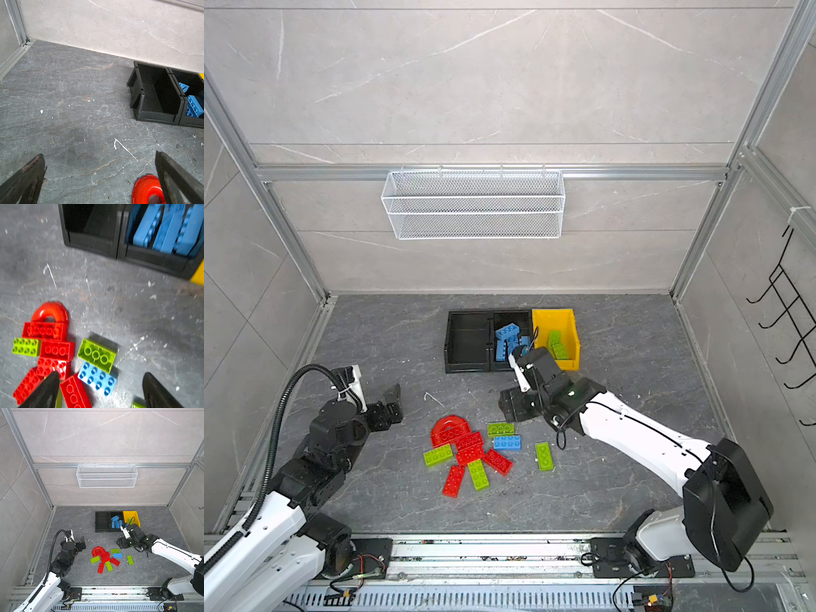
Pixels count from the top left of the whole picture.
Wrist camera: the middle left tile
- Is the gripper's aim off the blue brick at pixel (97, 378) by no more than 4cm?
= no
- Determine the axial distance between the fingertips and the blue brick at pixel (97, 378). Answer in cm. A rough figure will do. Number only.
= 7
